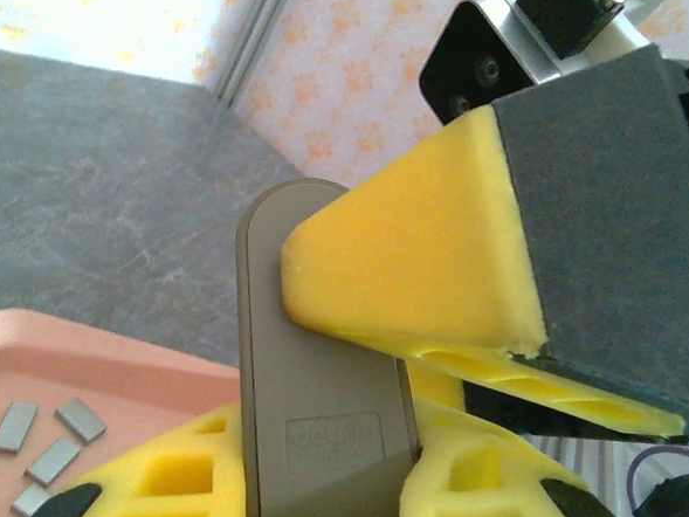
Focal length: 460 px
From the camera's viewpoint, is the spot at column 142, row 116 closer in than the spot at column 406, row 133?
Yes

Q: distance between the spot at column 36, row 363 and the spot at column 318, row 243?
24.8 cm

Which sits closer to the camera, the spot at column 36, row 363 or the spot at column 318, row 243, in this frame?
The spot at column 318, row 243

